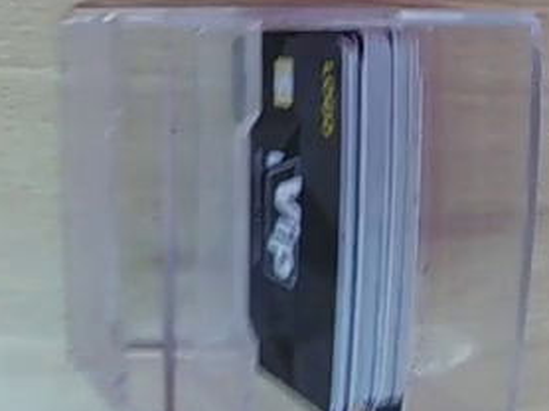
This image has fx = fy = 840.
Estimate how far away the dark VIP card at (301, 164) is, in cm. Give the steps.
True size: about 8.6 cm
Opposite edges: (295, 391), (305, 31)
Apparent size = sqrt((305 - 295)^2 + (391 - 31)^2) = 360 px
Distance = focal length * true size / apparent size = 840 * 8.6 / 360 = 20.1 cm
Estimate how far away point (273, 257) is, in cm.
20.4
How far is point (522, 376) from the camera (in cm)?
24.8
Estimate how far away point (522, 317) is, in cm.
24.7
